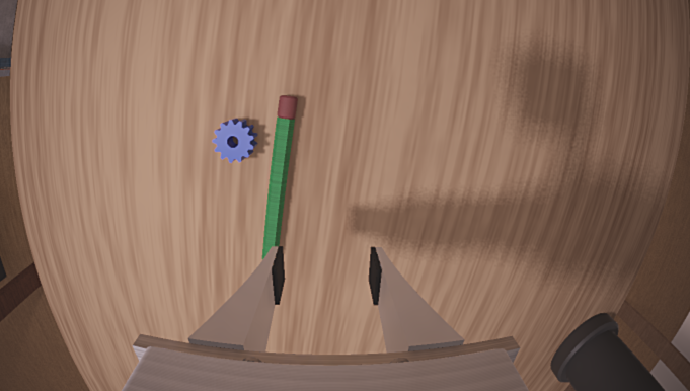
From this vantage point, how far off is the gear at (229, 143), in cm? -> Looks like 15.9 centimeters.
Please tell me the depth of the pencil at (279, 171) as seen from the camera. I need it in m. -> Roughly 0.165 meters.
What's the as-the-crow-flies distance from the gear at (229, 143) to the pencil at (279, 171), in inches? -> roughly 1.2 inches
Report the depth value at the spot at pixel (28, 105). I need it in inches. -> The depth is 5.6 inches.
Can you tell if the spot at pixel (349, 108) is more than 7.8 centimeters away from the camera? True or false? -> True
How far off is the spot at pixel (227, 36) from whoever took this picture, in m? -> Close to 0.147 meters.
